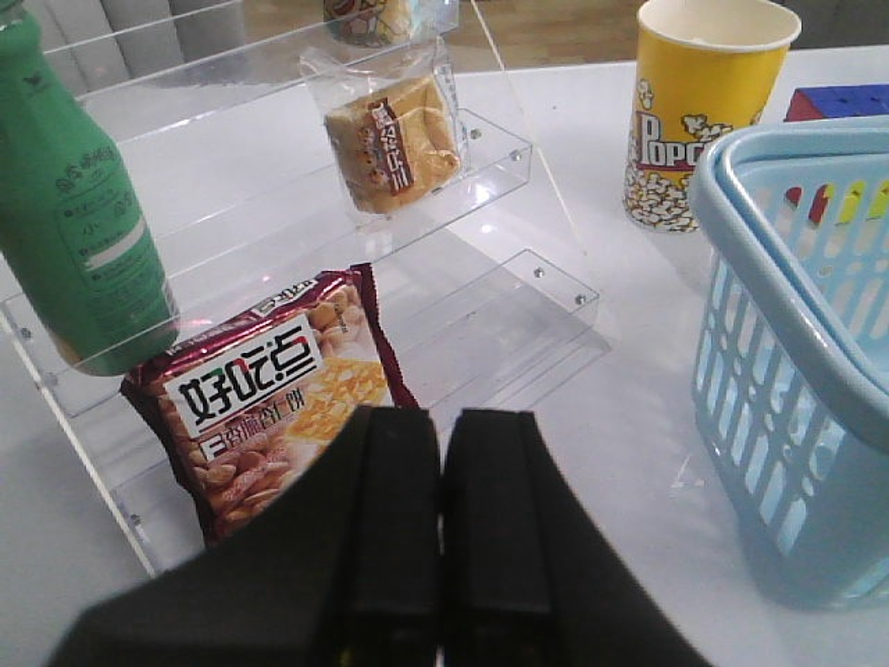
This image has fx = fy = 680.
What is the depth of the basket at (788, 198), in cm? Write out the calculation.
True span ≈ 26.1 cm
Edges: (788, 124), (788, 599)
Span in pixels = 599 - 124 = 475 px
Distance = focal length * true span / span in pixels = 680 * 26.1 / 475 = 37.4 cm
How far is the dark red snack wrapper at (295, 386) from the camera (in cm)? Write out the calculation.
True span ≈ 13.5 cm
Edges: (170, 458), (384, 336)
Span in pixels = sqrt((384 - 170)^2 + (458 - 336)^2) = 246 px
Distance = focal length * true span / span in pixels = 680 * 13.5 / 246 = 37.3 cm
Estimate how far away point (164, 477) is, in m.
0.44
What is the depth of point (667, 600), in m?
0.38
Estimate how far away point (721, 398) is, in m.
0.41
